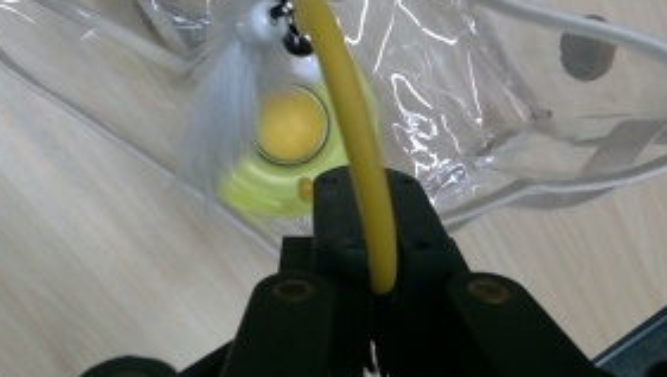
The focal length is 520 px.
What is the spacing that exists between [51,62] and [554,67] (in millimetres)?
366

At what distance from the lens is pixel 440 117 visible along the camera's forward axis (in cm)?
39.5

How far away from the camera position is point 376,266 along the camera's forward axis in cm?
8.0

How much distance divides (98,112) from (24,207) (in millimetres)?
84

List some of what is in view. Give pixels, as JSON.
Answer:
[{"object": "yellow-green disc", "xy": [274, 183]}, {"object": "white feather toy", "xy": [219, 107]}, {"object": "orange ball", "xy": [290, 126]}, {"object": "yellow cord", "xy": [354, 117]}]

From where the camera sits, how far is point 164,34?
333 mm

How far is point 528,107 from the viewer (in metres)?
0.408

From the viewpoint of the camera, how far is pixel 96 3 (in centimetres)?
29.6

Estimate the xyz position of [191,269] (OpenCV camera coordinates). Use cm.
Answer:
(-10.7, 6.0, 38.3)

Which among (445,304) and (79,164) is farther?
(79,164)

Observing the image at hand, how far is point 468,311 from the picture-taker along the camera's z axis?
0.069 meters

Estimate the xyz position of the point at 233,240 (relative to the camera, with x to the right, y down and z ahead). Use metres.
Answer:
(-0.075, 0.039, 0.385)

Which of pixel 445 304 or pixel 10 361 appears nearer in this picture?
pixel 445 304

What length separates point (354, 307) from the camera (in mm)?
81

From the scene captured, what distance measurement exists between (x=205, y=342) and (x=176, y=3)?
0.821ft

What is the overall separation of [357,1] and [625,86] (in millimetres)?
232

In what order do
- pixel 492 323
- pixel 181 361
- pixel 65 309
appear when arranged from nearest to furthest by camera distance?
pixel 492 323 < pixel 65 309 < pixel 181 361

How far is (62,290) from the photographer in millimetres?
368
